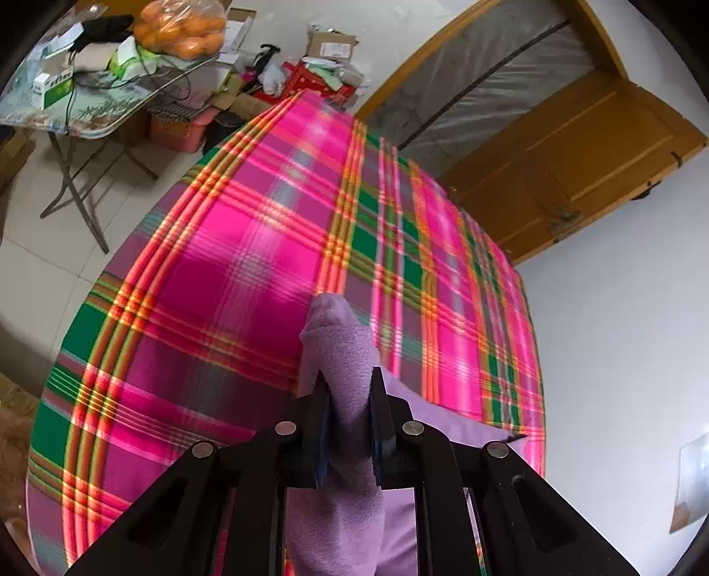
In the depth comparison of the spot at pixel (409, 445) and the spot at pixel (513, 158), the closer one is the spot at pixel (409, 445).
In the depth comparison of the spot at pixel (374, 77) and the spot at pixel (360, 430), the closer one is the spot at pixel (360, 430).
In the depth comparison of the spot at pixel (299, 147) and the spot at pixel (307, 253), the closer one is the spot at pixel (307, 253).
